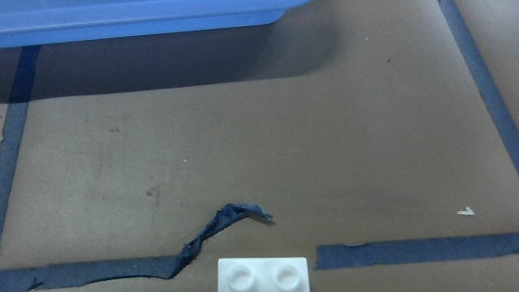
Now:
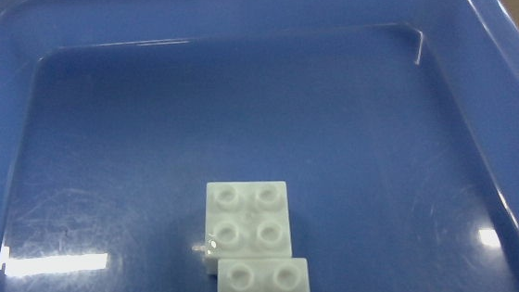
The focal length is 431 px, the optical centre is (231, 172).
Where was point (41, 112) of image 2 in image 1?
out of view
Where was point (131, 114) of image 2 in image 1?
out of view
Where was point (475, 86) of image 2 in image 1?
out of view
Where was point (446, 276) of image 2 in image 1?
out of view
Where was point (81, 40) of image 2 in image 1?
out of view
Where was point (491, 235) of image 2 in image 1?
out of view
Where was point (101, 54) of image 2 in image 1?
out of view
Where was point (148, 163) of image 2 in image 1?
out of view
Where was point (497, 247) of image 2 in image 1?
out of view
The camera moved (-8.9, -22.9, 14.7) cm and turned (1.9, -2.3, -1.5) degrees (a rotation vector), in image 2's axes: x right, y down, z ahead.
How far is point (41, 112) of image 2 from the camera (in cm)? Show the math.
Match in image 1: out of view, so can't triangulate
Depth ≈ 22.1 cm
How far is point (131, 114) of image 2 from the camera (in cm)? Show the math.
Match in image 1: out of view, so can't triangulate
Depth ≈ 21.9 cm
